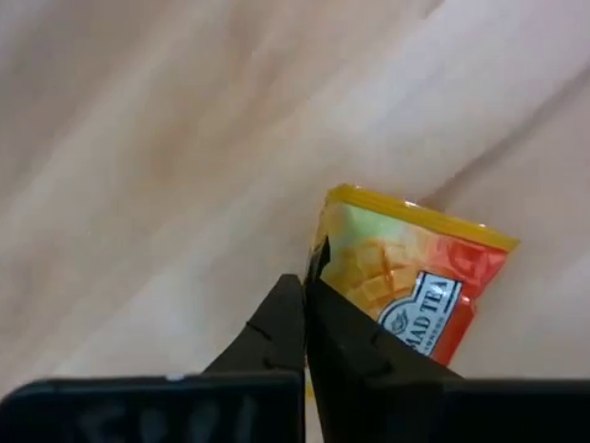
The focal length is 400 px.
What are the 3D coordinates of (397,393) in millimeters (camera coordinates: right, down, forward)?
(13, 21, 49)

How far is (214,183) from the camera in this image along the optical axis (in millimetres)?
112

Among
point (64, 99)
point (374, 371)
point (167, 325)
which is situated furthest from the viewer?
point (167, 325)

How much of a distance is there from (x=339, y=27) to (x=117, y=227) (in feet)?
0.270

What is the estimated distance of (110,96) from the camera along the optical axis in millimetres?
103

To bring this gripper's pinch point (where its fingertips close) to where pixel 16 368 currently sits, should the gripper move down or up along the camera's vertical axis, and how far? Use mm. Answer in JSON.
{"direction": "down", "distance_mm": 30}

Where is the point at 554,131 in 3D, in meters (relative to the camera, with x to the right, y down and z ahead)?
(0.072, -0.025, 0.115)

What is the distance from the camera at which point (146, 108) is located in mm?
104

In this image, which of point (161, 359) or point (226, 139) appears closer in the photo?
point (226, 139)

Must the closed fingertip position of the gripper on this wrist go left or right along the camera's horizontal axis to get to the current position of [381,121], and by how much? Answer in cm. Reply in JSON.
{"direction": "right", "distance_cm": 2.0}

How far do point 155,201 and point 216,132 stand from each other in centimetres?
2.7

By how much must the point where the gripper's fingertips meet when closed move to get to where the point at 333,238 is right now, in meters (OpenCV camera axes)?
(0.007, -0.015, 0.002)

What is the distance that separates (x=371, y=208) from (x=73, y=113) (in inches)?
3.33

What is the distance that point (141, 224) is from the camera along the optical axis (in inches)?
4.51

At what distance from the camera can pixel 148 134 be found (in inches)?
4.19

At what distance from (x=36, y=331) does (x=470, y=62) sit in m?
0.153

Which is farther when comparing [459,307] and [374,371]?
[459,307]

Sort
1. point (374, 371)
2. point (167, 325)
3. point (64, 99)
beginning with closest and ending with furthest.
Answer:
1. point (374, 371)
2. point (64, 99)
3. point (167, 325)

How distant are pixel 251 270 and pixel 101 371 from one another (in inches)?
2.52

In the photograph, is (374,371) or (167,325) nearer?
(374,371)

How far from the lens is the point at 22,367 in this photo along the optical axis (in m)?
0.128

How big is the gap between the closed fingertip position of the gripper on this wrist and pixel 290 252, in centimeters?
1.6

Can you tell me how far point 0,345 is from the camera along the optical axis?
12.4 cm

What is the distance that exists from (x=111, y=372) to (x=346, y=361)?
0.100 meters

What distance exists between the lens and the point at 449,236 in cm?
11.2

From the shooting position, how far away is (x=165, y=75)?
102 mm

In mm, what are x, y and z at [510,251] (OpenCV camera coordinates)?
(62, 9, 118)
